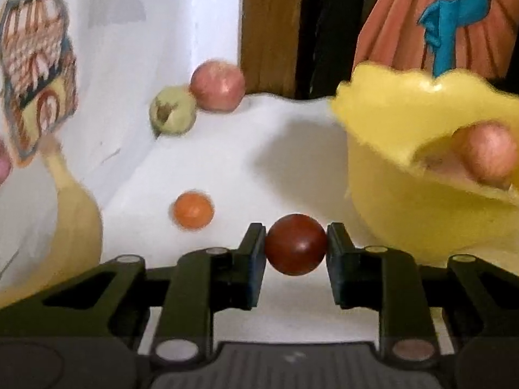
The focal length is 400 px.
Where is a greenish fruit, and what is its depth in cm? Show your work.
Location: (172, 108)
Edges: (172, 86), (172, 134)
Apparent size = 134 - 86 = 48 px
Actual size ~ 5.1 cm
Depth = focal length * actual size / apparent size = 400 * 5.1 / 48 = 42.5 cm
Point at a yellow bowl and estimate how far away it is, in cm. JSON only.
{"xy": [393, 113], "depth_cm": 36.2}
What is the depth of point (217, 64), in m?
0.48
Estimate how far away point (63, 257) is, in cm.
20.7
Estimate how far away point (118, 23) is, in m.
0.31
